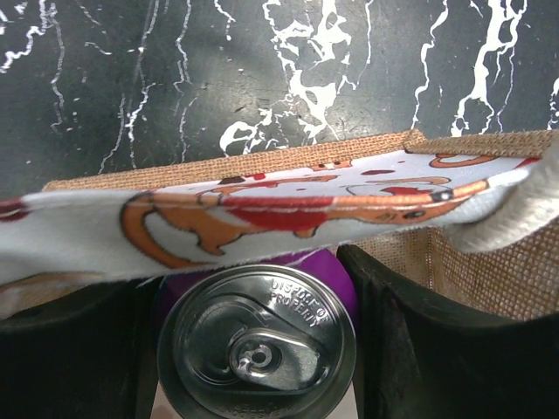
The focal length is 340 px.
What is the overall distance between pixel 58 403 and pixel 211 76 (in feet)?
0.548

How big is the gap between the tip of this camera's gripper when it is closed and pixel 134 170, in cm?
9.6

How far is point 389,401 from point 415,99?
0.171 m

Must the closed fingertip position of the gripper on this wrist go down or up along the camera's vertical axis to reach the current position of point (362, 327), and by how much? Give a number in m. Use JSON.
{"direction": "down", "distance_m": 0.022}

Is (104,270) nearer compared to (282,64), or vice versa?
(104,270)

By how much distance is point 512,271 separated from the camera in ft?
0.375

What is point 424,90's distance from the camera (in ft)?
0.667

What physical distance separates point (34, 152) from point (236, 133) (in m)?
0.112

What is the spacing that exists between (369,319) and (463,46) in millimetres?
180

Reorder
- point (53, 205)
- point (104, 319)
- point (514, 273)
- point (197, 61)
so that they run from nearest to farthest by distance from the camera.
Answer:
point (53, 205) → point (104, 319) → point (514, 273) → point (197, 61)

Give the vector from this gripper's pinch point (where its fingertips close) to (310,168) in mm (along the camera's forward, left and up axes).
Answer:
(47, -25, 42)

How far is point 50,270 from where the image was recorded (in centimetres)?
6.6

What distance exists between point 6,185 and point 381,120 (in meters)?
0.217

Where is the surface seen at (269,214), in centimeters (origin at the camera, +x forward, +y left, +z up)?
(5.9, 0.2, 0.0)

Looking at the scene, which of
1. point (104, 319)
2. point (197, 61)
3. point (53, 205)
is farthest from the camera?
point (197, 61)

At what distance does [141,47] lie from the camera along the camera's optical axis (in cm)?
18.3

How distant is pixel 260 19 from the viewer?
18.7 cm

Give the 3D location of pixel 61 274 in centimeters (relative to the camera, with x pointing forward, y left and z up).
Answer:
(6.7, 4.3, -1.2)

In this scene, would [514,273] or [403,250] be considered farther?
[403,250]

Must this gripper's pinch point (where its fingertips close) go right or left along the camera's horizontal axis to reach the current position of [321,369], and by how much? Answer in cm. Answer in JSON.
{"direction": "right", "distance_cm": 2.0}

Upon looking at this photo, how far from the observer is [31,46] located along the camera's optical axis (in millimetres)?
178

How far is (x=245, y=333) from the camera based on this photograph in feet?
0.293

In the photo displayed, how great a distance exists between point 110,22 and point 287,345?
0.186m

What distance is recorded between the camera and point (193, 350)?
3.61 inches

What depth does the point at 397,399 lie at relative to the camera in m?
0.086

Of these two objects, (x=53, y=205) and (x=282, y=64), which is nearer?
(x=53, y=205)

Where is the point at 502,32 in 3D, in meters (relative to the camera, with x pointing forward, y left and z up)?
(0.201, -0.132, 0.107)
